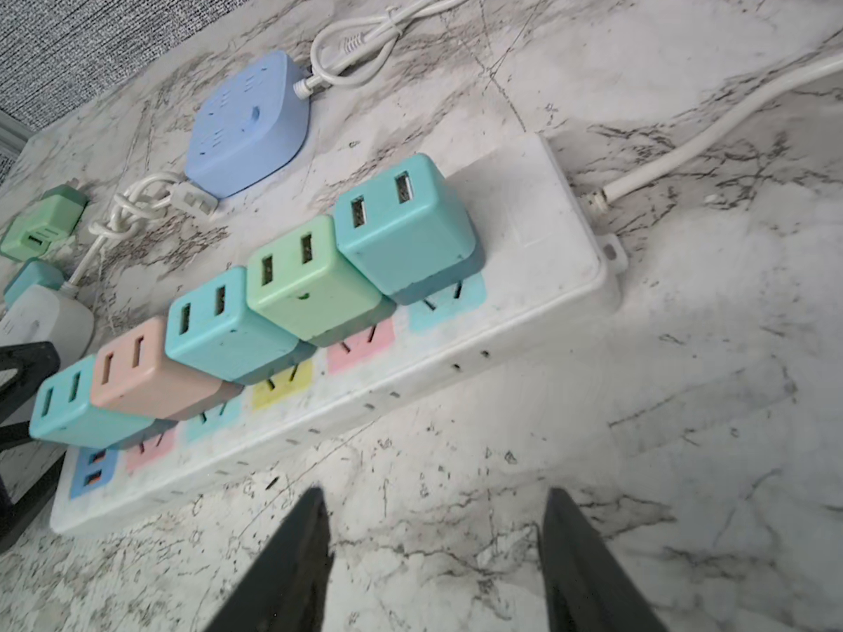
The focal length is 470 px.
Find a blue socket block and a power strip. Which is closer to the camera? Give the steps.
Blue socket block: at (248, 134), depth: about 33.9 cm
Power strip: at (548, 283), depth: about 16.9 cm
Depths: 16.9 < 33.9
Answer: power strip
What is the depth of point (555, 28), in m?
0.281
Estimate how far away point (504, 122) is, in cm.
26.5
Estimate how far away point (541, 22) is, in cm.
28.9
